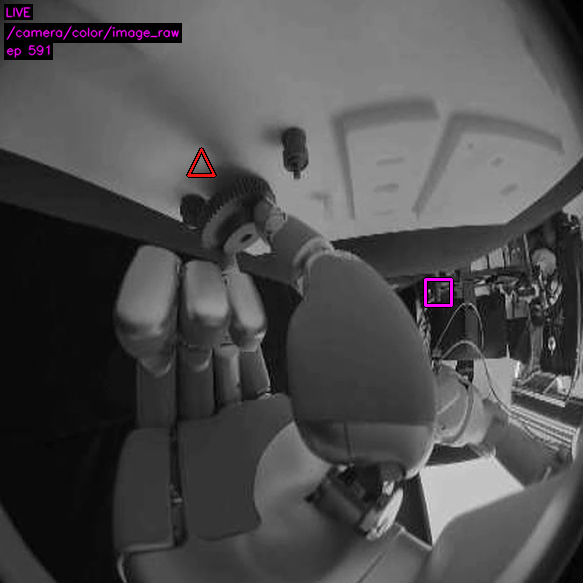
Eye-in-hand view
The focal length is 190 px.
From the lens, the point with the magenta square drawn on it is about 94 cm away.
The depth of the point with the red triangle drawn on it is 10 cm.
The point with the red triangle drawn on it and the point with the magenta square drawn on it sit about 127 cm from each other.
